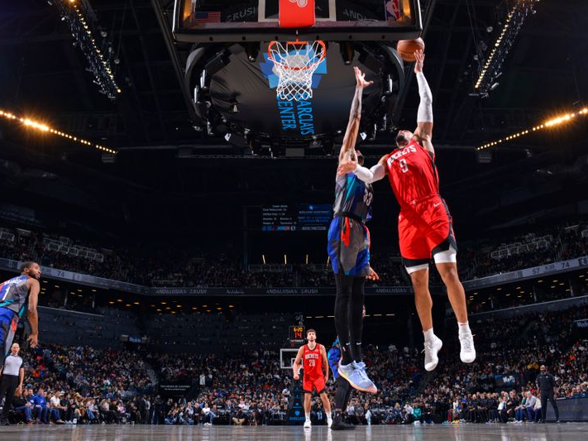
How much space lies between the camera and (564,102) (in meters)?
25.2

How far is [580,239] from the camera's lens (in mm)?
30944

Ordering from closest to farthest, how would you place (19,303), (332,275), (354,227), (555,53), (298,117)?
(354,227) < (19,303) < (298,117) < (555,53) < (332,275)

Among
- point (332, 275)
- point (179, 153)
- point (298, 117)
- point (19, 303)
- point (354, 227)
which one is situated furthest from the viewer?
point (332, 275)

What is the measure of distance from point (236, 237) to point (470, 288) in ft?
57.3

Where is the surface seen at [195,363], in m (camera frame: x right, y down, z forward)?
(-6.26, 9.09, 31.60)

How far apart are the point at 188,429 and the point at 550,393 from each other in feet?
35.9

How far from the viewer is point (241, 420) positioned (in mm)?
21348

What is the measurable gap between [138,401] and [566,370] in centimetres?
2009

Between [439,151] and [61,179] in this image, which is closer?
[439,151]

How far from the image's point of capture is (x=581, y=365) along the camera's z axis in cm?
2298

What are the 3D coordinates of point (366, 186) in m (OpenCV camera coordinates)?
(0.82, -0.38, 5.62)

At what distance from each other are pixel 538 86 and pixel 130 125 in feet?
67.0

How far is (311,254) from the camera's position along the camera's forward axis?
3224cm

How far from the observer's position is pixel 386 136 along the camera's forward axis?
26987mm

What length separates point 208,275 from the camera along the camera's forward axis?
35.0 meters

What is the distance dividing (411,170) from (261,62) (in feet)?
31.3

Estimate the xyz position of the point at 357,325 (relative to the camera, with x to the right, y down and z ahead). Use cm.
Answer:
(69, 114, 544)

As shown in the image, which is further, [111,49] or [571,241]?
[571,241]

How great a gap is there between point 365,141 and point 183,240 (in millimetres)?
19038

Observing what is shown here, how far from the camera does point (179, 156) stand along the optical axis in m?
26.8

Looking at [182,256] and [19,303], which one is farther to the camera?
[182,256]

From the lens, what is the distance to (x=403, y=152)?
5198 mm
